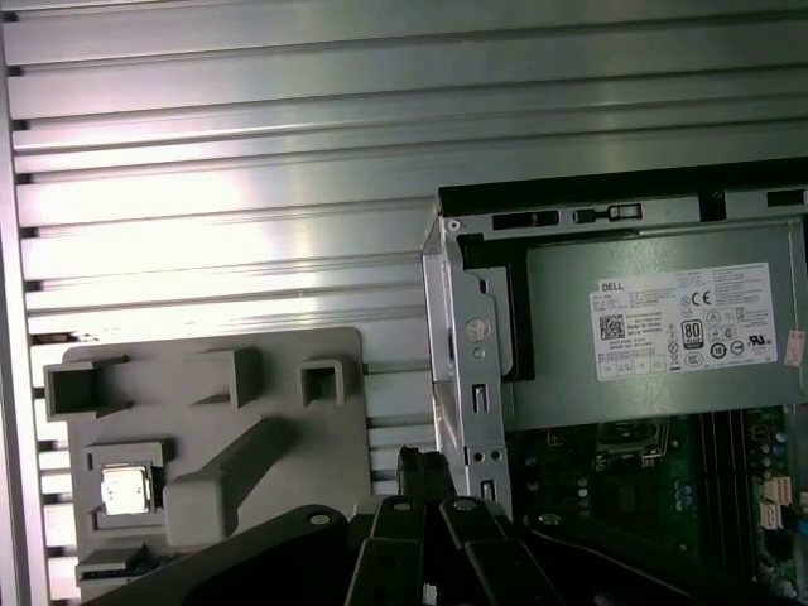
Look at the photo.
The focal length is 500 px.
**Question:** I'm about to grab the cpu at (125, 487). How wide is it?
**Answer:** 3.5 cm

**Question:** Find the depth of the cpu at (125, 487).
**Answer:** 34.9 cm

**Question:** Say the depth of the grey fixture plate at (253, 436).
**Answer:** 31.0 cm

